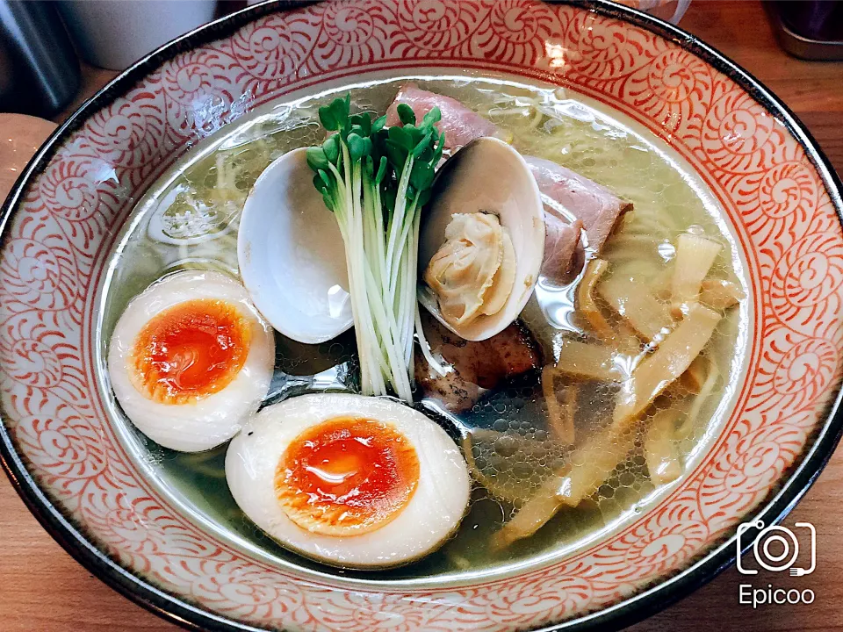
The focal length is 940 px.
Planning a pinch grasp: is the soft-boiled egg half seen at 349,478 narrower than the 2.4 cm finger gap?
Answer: No
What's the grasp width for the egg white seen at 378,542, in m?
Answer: About 0.037 m
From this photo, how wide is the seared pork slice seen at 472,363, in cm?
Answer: About 2.9 cm
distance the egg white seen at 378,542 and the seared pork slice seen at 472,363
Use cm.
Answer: About 4.9 cm
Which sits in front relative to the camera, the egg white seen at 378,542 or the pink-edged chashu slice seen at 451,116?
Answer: The egg white
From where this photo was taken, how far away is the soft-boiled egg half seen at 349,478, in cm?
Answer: About 20.3 cm
